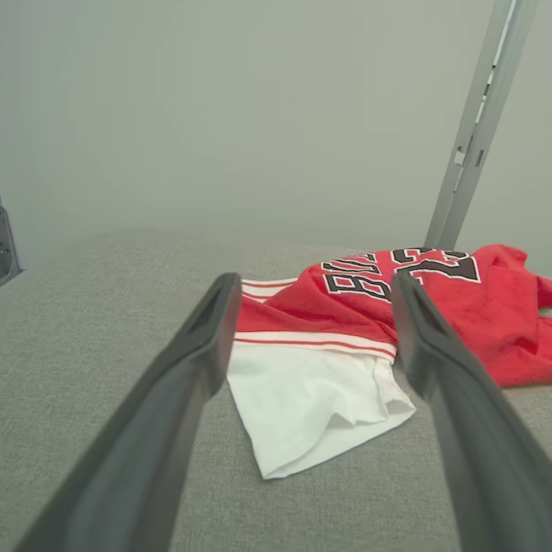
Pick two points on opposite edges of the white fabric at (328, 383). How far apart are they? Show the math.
Real span: about 12.2 cm
Edges: (241, 416), (389, 362)
Span in pixels = sqrt((389 - 241)^2 + (416 - 362)^2) = 158 px
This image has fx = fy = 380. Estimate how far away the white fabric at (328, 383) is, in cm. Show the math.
Depth = focal length * real span / span in pixels = 380 * 12.2 / 158 = 29.3 cm
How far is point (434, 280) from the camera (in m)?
0.342
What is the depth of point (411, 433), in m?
0.262
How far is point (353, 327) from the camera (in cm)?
32.3
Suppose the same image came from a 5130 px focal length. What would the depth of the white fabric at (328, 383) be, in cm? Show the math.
Depth = focal length * real span / span in pixels = 5130 * 12.2 / 158 = 396.1 cm
